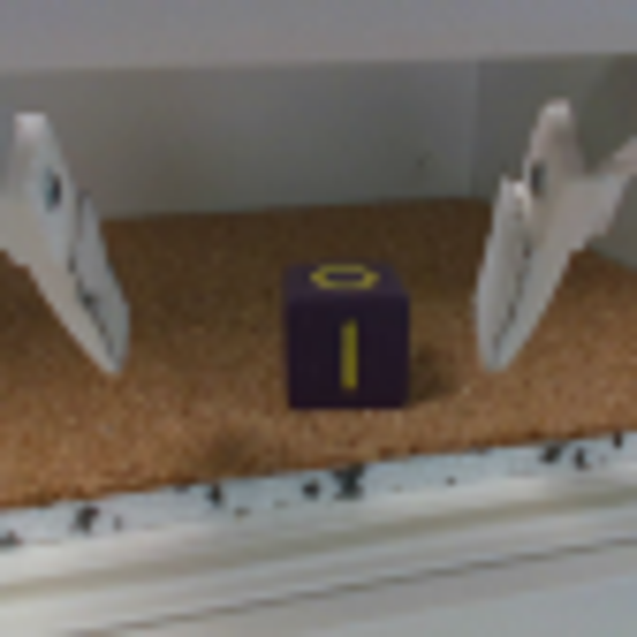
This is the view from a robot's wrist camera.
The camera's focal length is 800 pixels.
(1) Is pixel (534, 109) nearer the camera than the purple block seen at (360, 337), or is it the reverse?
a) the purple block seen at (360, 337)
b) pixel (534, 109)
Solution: a
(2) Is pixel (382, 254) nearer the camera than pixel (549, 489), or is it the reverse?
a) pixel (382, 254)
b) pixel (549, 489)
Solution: b
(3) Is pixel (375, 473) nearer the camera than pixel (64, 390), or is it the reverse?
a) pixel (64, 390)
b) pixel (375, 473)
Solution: b
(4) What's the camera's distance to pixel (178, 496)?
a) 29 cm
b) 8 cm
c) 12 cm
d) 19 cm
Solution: d
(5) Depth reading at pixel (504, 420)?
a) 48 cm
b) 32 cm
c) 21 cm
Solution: c
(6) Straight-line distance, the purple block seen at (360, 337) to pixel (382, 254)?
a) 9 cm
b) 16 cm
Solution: b
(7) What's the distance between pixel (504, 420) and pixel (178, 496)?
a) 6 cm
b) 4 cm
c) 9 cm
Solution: c
